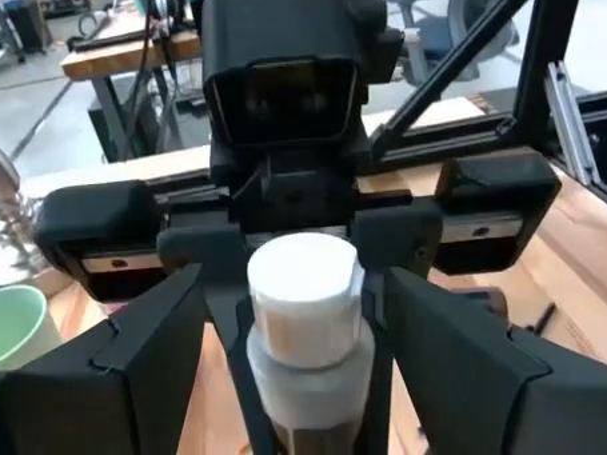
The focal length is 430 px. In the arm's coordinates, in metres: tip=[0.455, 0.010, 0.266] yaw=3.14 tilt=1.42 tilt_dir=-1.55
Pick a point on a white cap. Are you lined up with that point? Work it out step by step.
White cap: pixel (304, 270)
Going straight down, the gripper lands at: (299, 294)
Offset right in the picture ≈ 0.003 m
Offset up in the picture ≈ -0.005 m, ignoring height (the point only appears above the landing spot because of the viewpoint)
Picture right, in the arm's axes = (cos(yaw), sin(yaw)) = (cos(3.14), sin(3.14)) = (-1.000, 0.002)
Picture up, in the arm's axes = (-sin(yaw), cos(yaw)) = (-0.002, -1.000)
Move = offset right × picture right + offset up × picture up = 0.003 × (-1.000, 0.002) + (-0.005) × (-0.002, -1.000) = (-0.003, 0.005) m
New position = tip + move = (0.455, 0.010) + (-0.003, 0.005) = (0.452, 0.015) m
Length of the move = √((-0.003)² + 0.005²) = 0.006 m
Lined up (within 0.02 m)? 0.006 < 0.02, so yes
